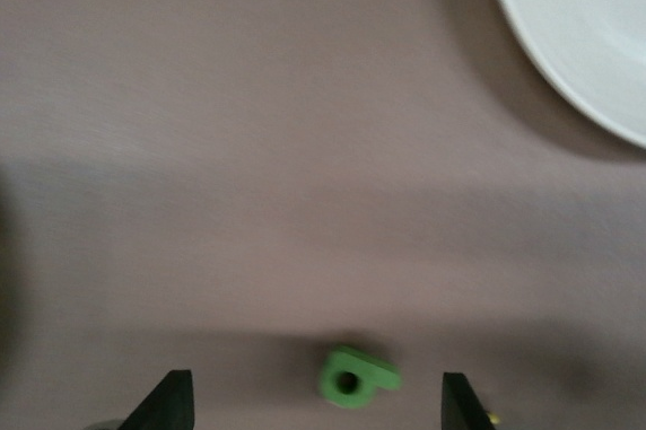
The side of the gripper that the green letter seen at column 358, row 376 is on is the right.
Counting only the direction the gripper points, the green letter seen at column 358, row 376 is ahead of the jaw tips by 2.7 cm.
